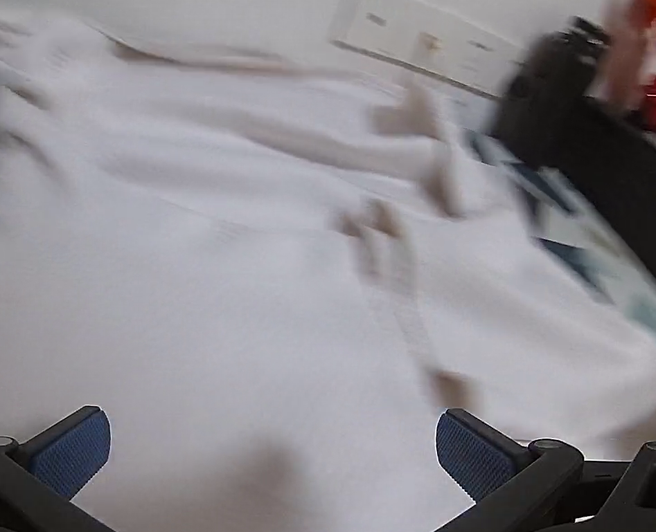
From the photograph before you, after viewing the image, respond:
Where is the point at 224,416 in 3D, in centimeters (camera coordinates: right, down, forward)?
(-4.5, 6.7, 21.9)

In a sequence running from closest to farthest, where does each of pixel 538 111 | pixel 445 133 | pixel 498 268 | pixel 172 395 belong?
pixel 172 395, pixel 498 268, pixel 445 133, pixel 538 111

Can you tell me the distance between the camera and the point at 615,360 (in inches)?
14.31

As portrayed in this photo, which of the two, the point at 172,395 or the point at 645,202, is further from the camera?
the point at 645,202

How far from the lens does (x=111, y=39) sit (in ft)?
1.520

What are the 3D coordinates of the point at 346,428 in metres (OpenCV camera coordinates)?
(0.010, 0.078, 0.239)

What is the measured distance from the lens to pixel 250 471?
20.2cm

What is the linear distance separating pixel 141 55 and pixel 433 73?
410 millimetres

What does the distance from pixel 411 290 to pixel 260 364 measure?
134 mm

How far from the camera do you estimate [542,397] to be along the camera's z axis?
0.320 metres

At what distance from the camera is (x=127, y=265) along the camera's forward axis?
0.258m

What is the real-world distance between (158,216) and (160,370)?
0.355 ft

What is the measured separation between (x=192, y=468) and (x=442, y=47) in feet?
2.161

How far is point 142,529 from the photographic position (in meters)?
0.163

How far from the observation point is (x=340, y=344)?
0.284 metres

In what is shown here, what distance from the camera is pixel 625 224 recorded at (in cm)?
69.1

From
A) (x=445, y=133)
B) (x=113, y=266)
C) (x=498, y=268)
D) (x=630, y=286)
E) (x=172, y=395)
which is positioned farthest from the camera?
(x=630, y=286)

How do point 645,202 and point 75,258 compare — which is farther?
point 645,202

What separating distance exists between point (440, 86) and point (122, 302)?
618 mm

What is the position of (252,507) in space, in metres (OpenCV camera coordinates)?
(-0.029, 0.097, 0.189)

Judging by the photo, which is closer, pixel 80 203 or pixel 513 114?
pixel 80 203

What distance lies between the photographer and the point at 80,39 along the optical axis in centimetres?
41.0

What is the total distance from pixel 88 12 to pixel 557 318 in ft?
1.913
